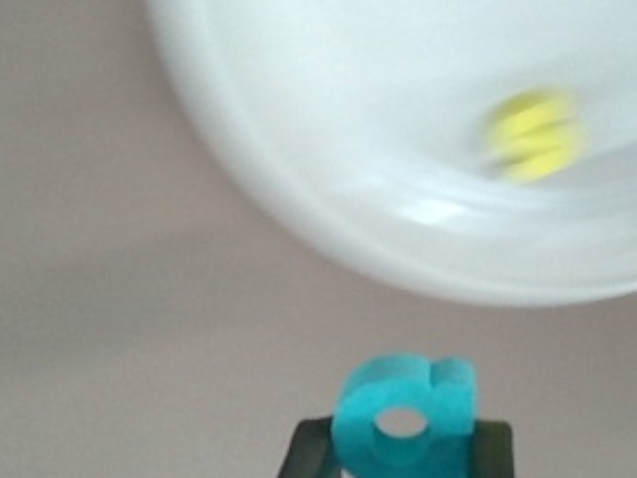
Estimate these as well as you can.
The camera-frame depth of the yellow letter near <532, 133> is 23.3cm.
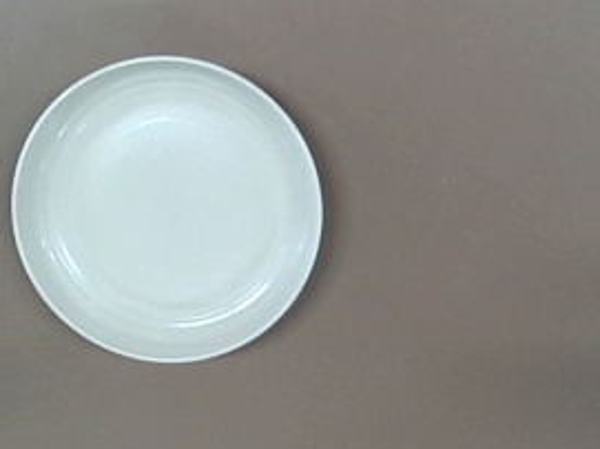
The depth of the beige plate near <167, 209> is 57.0cm.
